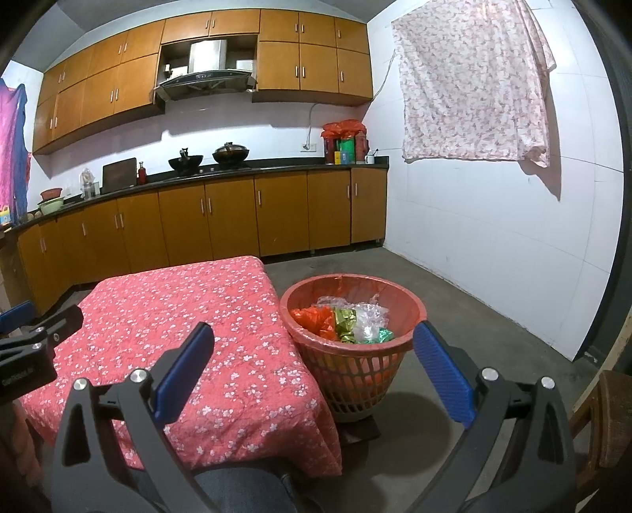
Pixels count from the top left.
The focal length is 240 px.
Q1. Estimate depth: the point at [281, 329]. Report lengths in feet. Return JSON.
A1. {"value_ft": 1.2}

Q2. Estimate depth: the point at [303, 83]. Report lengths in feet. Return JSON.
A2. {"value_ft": 5.5}

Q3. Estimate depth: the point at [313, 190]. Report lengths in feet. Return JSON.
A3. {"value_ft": 6.1}

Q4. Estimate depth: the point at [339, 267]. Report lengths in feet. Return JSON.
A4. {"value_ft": 6.0}

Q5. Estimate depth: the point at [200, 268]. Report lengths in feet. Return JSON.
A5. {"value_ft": 2.0}

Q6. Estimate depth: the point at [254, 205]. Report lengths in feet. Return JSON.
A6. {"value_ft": 5.7}

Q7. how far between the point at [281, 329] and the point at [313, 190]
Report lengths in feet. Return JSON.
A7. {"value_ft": 5.3}

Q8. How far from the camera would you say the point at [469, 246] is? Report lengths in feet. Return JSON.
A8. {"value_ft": 4.2}

